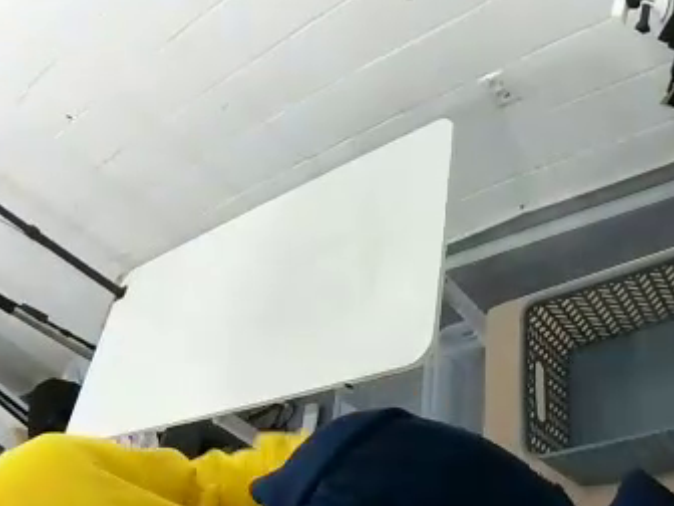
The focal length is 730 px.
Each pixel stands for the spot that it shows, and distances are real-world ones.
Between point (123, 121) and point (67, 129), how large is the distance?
0.237 metres

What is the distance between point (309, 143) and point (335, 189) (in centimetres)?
70.6

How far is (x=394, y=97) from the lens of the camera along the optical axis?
6.817ft

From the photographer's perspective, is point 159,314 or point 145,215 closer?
point 159,314

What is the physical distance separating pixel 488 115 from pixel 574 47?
34.5cm

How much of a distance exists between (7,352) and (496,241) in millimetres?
2626

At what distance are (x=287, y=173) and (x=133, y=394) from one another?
3.252 ft

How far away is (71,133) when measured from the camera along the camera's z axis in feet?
7.851

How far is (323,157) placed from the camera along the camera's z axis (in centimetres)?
231.1

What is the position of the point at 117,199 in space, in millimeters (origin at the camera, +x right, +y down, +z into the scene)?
(-824, -211, 2654)

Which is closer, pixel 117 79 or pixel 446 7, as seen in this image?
pixel 446 7

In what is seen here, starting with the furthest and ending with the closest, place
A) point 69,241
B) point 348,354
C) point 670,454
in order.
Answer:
1. point 69,241
2. point 348,354
3. point 670,454

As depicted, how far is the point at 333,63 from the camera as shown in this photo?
2.017 m

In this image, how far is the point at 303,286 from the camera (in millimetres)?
1484

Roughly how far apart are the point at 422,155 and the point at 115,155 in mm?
1373

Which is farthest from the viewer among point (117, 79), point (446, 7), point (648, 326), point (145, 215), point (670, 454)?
point (145, 215)

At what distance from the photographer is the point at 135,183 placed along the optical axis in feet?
8.386

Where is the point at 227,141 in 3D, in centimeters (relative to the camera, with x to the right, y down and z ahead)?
(-35.2, -36.6, 233.1)

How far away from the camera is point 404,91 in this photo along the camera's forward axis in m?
2.057

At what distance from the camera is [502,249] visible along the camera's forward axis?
96.24 inches

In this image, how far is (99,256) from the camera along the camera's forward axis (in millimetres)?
2956

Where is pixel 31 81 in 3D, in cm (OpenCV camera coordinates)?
(-99.9, -58.7, 221.5)

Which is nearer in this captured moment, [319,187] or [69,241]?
[319,187]
